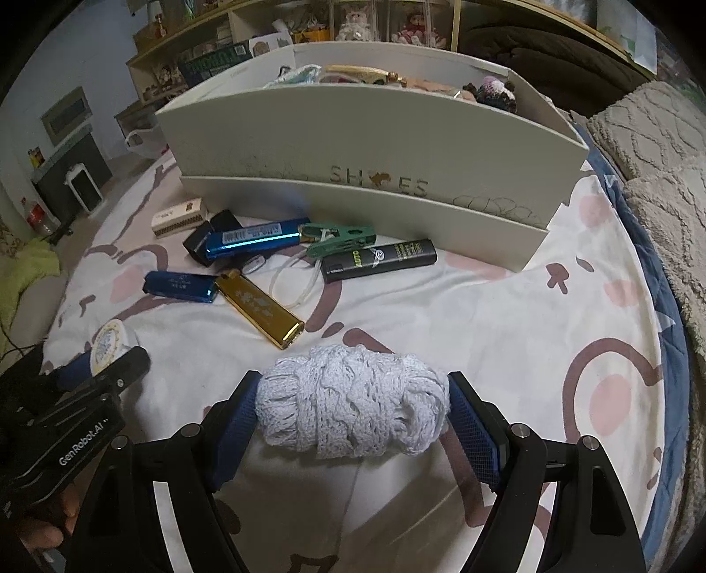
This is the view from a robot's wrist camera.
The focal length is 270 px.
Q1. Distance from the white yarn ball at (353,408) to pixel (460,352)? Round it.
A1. 3 inches.

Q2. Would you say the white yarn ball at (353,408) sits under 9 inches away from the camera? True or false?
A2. True.

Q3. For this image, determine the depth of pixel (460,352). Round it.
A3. 6 inches.

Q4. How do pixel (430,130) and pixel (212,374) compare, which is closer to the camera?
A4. Pixel (430,130).

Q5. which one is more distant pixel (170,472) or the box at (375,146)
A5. The box at (375,146).

